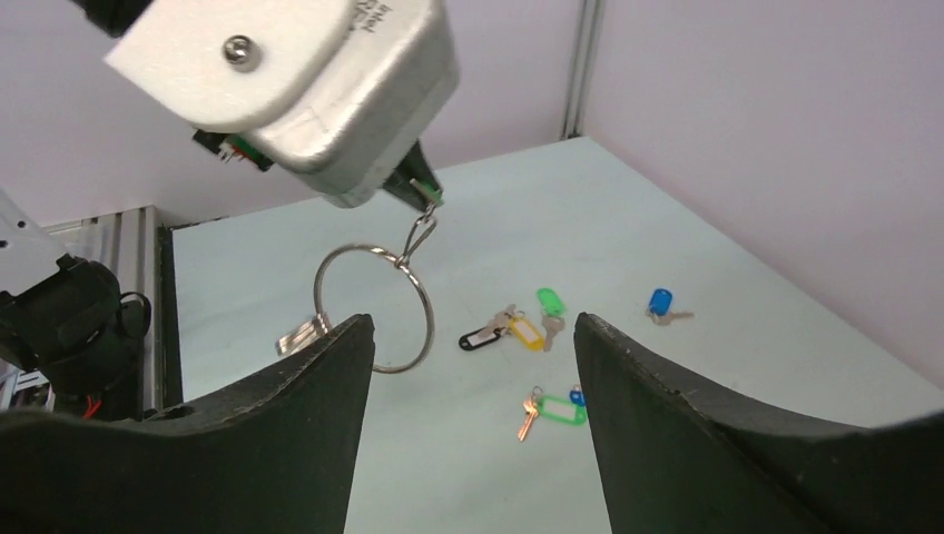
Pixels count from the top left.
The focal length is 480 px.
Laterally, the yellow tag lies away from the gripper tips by 5 cm to the right.
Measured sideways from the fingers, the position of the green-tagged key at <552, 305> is 9 cm to the right.
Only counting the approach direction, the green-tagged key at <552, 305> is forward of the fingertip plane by 24 cm.
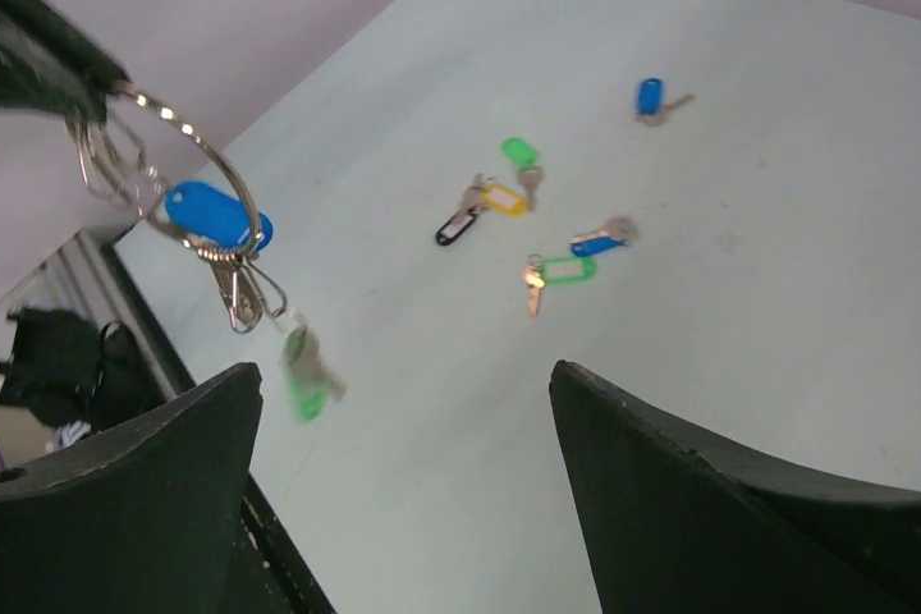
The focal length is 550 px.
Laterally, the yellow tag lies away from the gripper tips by 9 cm to the right.
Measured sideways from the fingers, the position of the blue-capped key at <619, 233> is 18 cm to the right.
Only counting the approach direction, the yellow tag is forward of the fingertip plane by 34 cm.
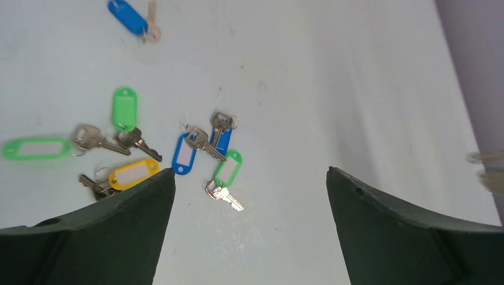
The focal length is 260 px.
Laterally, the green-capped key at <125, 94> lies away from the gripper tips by 13 cm to the left.
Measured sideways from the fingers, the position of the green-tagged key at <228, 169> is 3 cm to the left.
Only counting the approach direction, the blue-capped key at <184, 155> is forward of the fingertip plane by 9 cm.
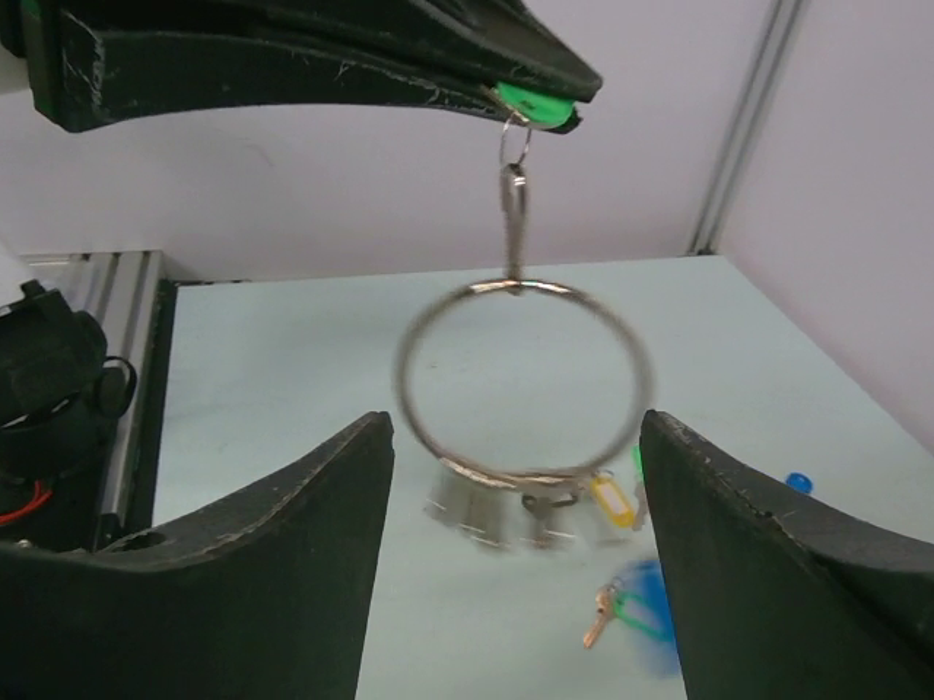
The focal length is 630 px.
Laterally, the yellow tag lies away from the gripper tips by 7 cm to the right.
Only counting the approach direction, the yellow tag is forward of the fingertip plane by 16 cm.
